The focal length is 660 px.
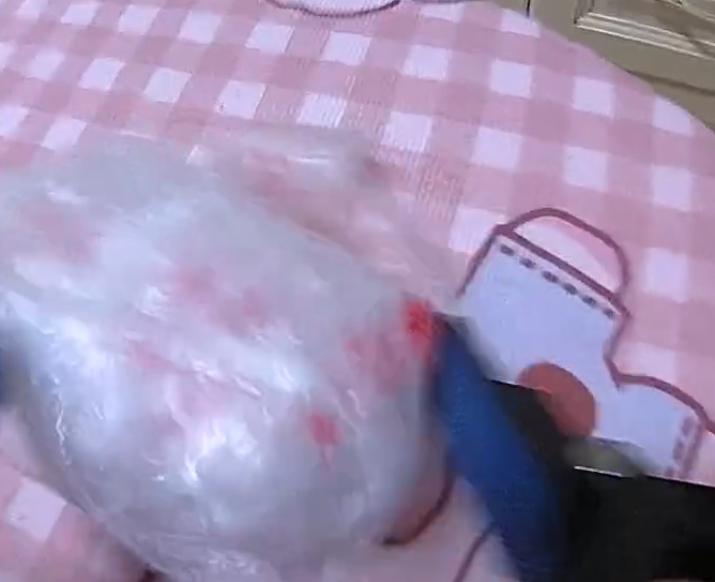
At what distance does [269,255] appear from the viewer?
10.9 cm

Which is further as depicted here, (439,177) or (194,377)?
(439,177)

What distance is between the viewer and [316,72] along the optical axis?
179 millimetres

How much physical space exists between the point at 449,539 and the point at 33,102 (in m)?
0.171

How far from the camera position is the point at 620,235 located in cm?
15.3

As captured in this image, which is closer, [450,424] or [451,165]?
[450,424]

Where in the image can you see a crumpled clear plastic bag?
[209,362]

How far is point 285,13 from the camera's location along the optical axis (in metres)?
0.189

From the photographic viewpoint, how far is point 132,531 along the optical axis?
103 millimetres

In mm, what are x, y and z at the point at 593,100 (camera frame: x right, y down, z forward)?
(67, -48, 169)

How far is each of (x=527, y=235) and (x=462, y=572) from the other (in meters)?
0.077

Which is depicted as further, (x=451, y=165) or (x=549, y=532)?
(x=451, y=165)

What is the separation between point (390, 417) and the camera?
0.104 metres

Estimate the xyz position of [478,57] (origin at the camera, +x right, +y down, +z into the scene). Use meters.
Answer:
(0.036, -0.064, 0.177)

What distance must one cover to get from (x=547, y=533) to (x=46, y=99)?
0.601 ft

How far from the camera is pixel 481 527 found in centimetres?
13.0

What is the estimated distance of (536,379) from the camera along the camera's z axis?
0.141 metres

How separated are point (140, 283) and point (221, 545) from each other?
0.045m
